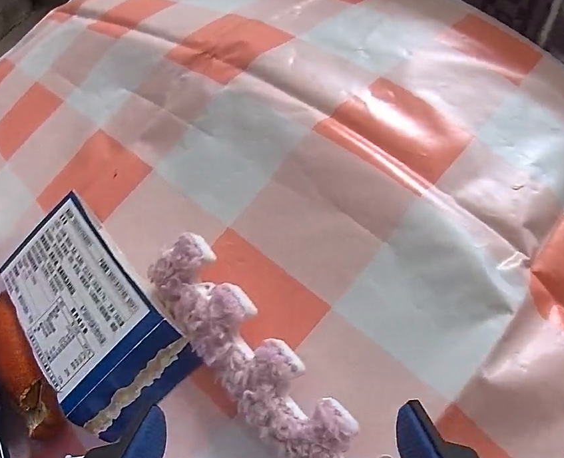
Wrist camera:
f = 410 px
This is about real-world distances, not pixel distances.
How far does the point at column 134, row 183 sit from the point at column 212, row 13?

5.3 inches

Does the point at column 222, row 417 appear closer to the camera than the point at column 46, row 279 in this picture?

yes

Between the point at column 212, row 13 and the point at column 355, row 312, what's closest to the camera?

the point at column 355, row 312

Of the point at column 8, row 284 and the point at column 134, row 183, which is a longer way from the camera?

the point at column 134, row 183

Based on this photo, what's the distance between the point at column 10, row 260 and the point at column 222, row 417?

5.0 inches

